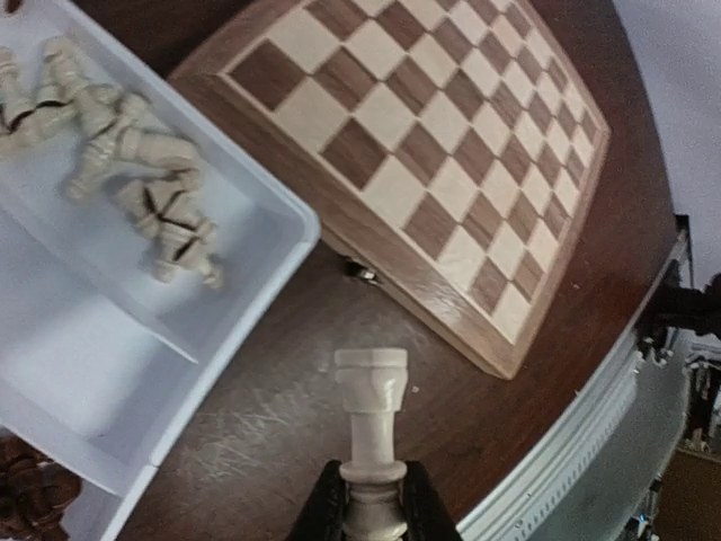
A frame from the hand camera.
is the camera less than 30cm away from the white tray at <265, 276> Yes
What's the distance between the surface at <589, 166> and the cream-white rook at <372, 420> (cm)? 33.2cm
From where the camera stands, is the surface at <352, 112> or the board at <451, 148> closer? That would be the surface at <352, 112>.
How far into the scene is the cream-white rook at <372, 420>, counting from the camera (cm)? I'd say 8.1cm.
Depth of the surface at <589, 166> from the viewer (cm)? 30.4cm.
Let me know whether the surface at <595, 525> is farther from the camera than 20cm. Yes
